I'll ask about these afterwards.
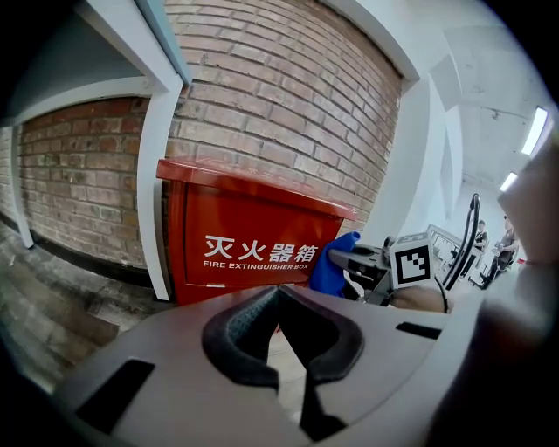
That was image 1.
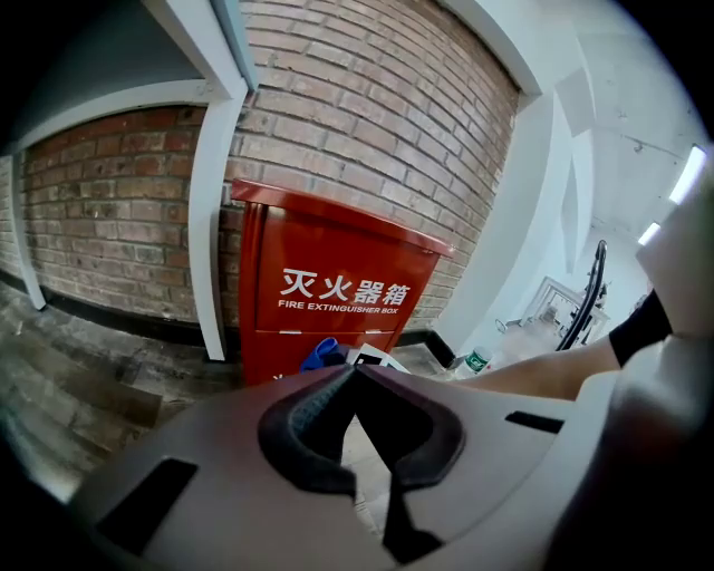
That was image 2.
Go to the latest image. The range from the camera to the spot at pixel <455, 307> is 76 centimeters.
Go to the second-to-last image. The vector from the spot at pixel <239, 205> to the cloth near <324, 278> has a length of 24 centimeters.
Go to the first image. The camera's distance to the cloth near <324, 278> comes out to 27 centimeters.
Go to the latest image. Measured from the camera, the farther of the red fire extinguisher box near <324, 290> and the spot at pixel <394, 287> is the spot at pixel <394, 287>.
